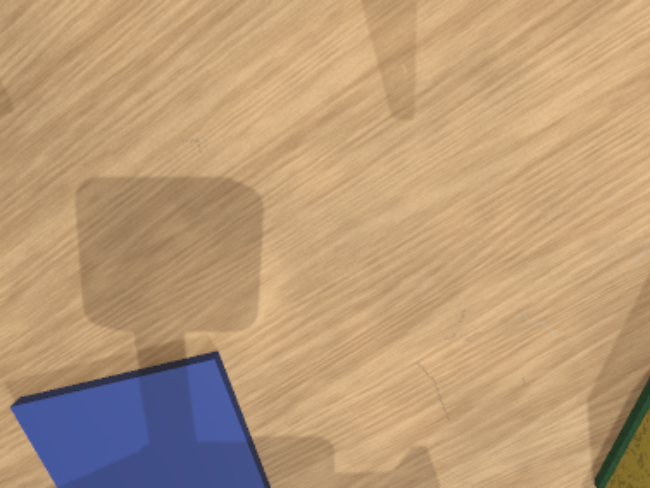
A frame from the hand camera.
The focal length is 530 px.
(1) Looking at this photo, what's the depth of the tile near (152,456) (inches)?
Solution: 7 inches, roughly.
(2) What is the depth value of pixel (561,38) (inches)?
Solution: Its depth is about 6 inches.
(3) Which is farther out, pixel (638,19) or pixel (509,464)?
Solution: Pixel (509,464) is the farther one.
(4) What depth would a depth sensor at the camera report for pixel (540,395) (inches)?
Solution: The depth is 7 inches.
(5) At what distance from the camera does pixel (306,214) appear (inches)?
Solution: Looks like 7 inches.
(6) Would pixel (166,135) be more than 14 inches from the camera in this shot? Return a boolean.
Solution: False
